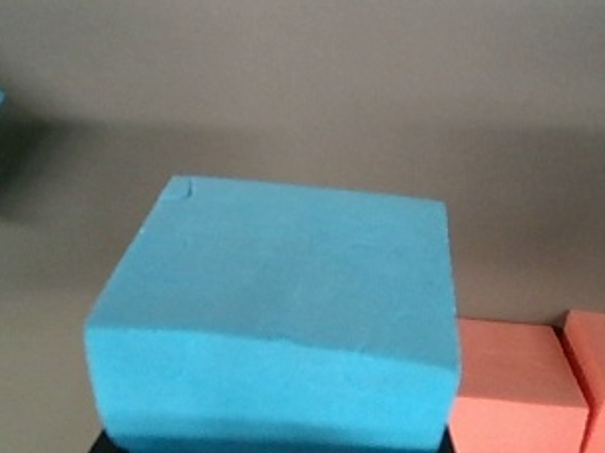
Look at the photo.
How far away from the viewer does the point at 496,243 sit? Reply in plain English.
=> Relative to the camera, the point at 496,243 sits at a depth of 328mm.
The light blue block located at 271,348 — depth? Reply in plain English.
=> The camera's distance to the light blue block located at 271,348 comes out to 125mm.
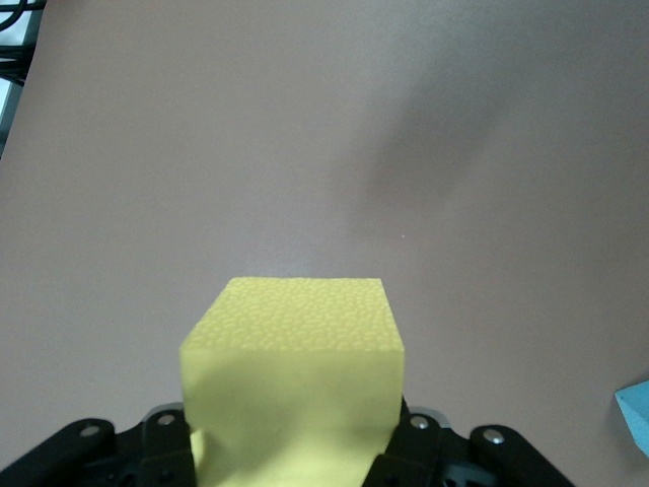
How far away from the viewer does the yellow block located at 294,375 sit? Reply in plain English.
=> Relative to the camera, the yellow block located at 294,375 sits at a depth of 104mm.
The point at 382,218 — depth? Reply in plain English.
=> The camera's distance to the point at 382,218 comes out to 349mm.
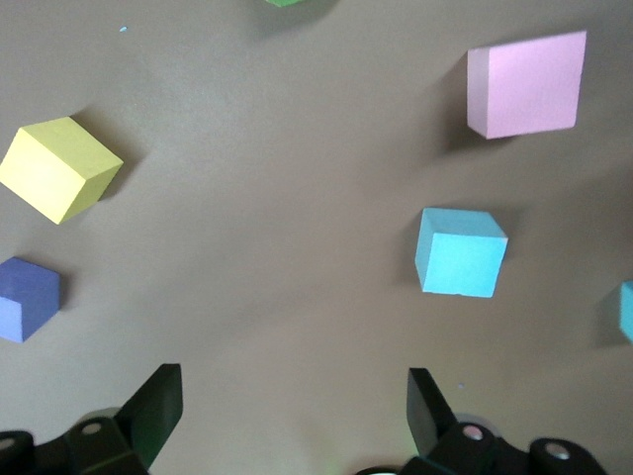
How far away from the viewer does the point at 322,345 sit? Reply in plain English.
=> Relative to the camera, the point at 322,345 sits at a depth of 457mm.
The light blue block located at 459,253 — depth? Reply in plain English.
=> The camera's distance to the light blue block located at 459,253 comes out to 323mm.
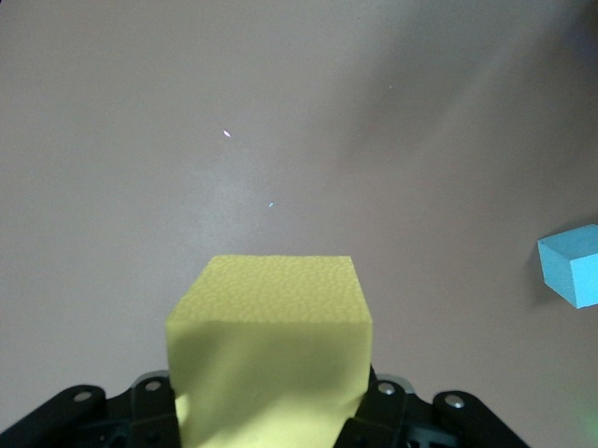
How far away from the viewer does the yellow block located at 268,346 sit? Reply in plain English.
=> Relative to the camera, the yellow block located at 268,346 sits at a depth of 105mm.
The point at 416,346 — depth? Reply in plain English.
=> The camera's distance to the point at 416,346 comes out to 469mm.
